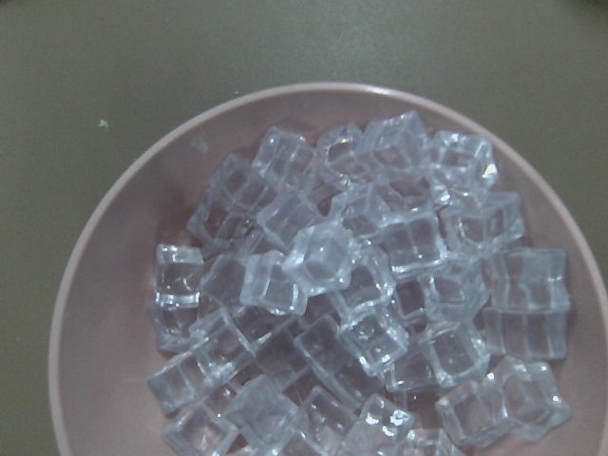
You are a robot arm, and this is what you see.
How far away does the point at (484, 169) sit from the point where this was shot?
17.0 centimeters
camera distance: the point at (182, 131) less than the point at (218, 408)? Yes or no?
yes
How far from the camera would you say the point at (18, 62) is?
28.0 centimeters
